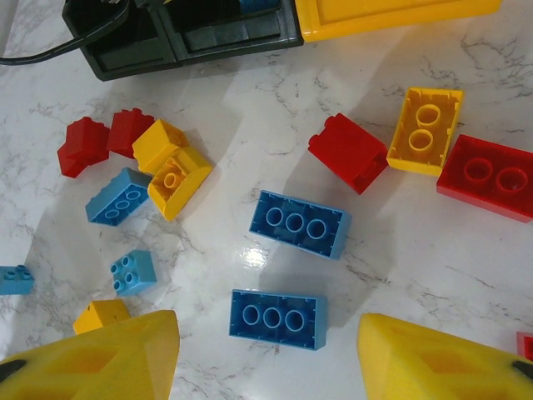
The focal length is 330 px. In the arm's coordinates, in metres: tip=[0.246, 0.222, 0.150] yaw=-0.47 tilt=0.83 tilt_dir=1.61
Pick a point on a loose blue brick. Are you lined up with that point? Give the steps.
Loose blue brick: pixel (276, 318)
Where the gripper would land if lowered straight down: (369, 310)
Error right in the image ≈ -0.057 m
Error up in the image ≈ -0.007 m
Image right, in the arm's axes = (cos(yaw), sin(yaw)) = (cos(-0.47), sin(-0.47)) = (0.892, -0.453)
Image up, in the arm's axes = (-sin(yaw), cos(yaw)) = (0.453, 0.892)
Move = error right * image right + error up * image up = -0.057 * (0.892, -0.453) + (-0.007) * (0.453, 0.892) = (-0.054, 0.020) m
Target = tip + move = (0.246, 0.222) + (-0.054, 0.020) = (0.192, 0.242) m
Distance to move = sqrt((-0.054)^2 + 0.020^2) = 0.058 m
Lined up (within 0.02 m)? 0.058 >= 0.02, so no
